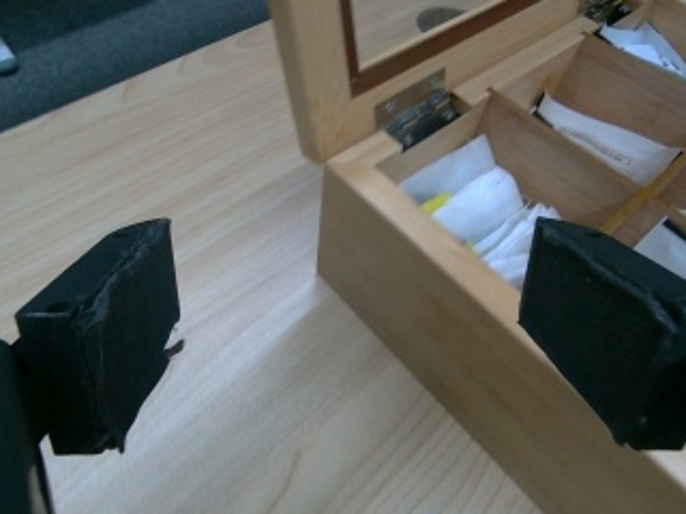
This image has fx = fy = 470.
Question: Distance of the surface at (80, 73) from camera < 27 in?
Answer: No

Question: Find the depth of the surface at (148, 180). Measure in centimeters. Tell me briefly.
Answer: The surface at (148, 180) is at a depth of 24.7 cm.

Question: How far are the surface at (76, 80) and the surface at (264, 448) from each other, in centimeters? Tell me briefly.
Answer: The Euclidean distance from the surface at (76, 80) to the surface at (264, 448) measures 142.9 cm.

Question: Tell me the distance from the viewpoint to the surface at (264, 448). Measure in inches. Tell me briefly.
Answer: In this image, the depth of the surface at (264, 448) is roughly 7.0 in.

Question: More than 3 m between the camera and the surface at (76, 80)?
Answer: No

